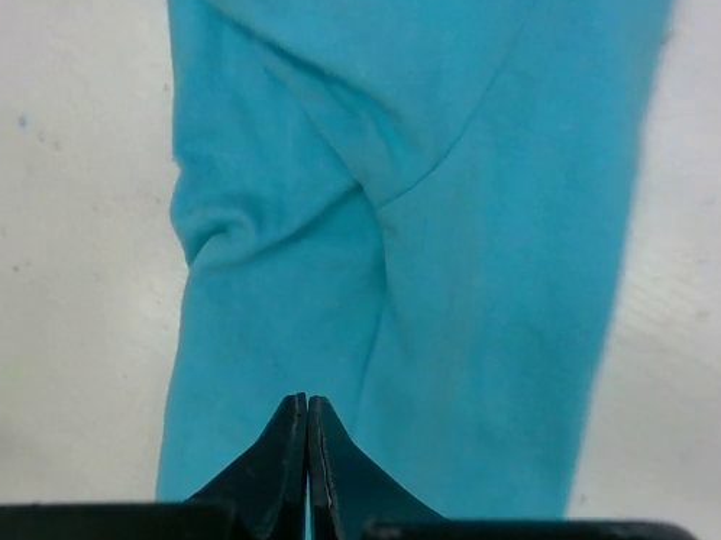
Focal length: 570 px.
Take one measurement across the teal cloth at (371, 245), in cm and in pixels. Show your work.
Actual span ~ 16.7 cm
Endpoints: (183, 242), (622, 251)
Span in pixels = sqrt((622 - 183)**2 + (251 - 242)**2) = 439 px
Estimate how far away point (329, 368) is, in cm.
23.1
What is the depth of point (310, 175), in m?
0.217
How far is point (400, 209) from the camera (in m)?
0.203
